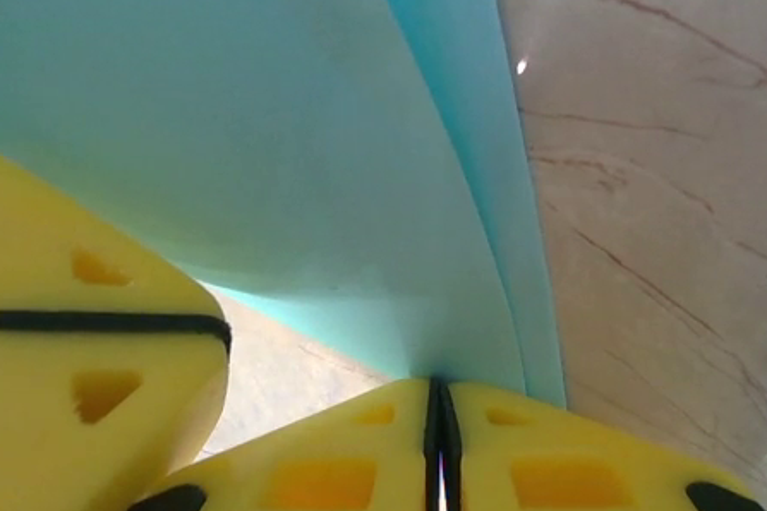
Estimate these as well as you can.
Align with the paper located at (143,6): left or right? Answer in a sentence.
In the photo, the paper located at (143,6) is found to the left of the gripper.
